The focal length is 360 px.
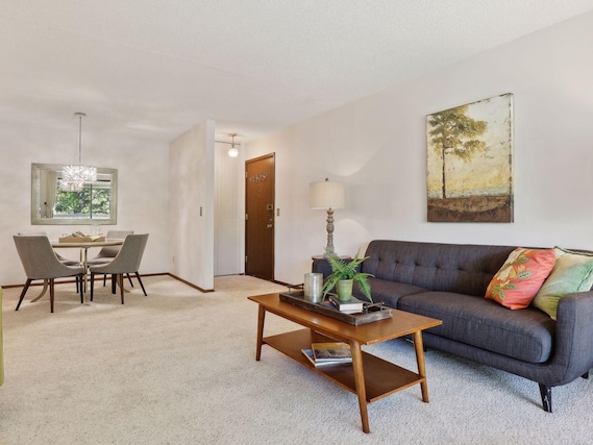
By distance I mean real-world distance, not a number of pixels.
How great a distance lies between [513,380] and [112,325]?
314 cm

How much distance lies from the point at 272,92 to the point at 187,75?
894 mm

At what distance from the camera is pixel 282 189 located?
17.4 feet

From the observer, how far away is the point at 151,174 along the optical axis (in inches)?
239

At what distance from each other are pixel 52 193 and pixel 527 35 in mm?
5971

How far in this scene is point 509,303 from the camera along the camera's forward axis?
2.20 metres

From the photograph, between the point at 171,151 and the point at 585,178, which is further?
the point at 171,151

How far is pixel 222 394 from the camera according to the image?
1989mm

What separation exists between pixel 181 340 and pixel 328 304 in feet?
4.70

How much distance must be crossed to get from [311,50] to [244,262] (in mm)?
4141

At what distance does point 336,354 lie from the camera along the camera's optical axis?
6.85 ft

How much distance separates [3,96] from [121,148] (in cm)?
199

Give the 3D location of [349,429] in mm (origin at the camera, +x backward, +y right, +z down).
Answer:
(-1678, 243, 952)

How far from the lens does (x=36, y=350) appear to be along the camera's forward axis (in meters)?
2.60

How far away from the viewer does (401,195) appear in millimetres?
3589

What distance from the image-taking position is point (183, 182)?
557cm

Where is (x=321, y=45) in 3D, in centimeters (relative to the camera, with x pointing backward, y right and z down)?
(-281, 19, -137)

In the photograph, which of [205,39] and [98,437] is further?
[205,39]

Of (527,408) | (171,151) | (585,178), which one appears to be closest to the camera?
(527,408)

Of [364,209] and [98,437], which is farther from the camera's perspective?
[364,209]

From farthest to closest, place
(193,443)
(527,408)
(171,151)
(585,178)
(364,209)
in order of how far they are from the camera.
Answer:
(171,151), (364,209), (585,178), (527,408), (193,443)

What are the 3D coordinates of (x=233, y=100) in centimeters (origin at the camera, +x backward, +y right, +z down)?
(-406, -71, -137)

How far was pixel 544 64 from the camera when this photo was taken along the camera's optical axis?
103 inches
